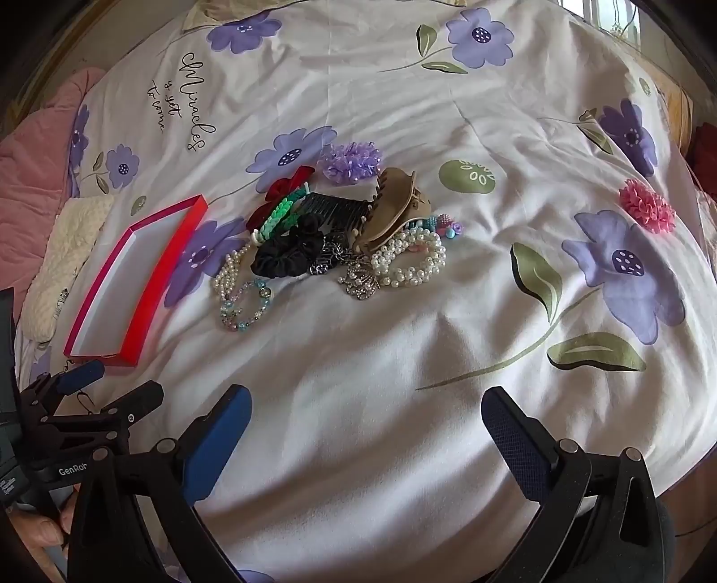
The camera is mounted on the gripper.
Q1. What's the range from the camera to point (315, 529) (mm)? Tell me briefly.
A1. Point (315, 529) sits 110 mm from the camera.

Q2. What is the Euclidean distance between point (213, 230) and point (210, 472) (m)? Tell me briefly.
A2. Point (213, 230) and point (210, 472) are 0.363 m apart.

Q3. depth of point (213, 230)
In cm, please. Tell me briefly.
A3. In this image, the depth of point (213, 230) is roughly 34.4 cm.

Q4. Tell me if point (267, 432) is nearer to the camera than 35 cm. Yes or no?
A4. yes

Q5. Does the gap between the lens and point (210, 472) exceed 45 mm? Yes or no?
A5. yes

